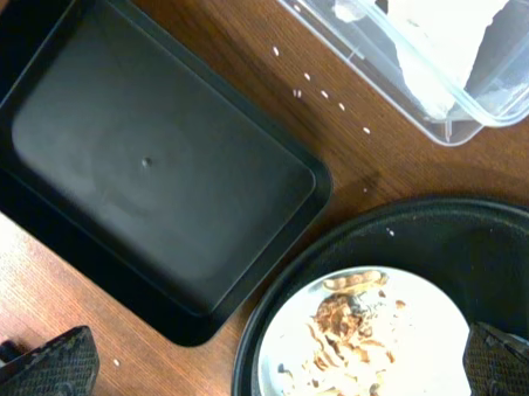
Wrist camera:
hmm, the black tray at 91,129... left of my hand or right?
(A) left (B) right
(A) left
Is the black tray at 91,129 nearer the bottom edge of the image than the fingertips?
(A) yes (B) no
(B) no
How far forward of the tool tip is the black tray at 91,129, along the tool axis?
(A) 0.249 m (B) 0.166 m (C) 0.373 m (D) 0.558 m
(A) 0.249 m
